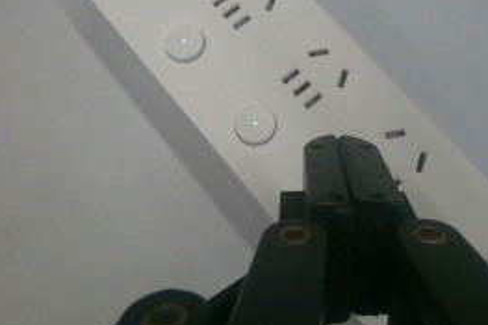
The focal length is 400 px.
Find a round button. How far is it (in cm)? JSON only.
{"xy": [255, 119], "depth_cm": 14.4}
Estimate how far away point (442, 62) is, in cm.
18.9
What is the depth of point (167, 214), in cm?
16.8
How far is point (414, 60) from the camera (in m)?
0.19
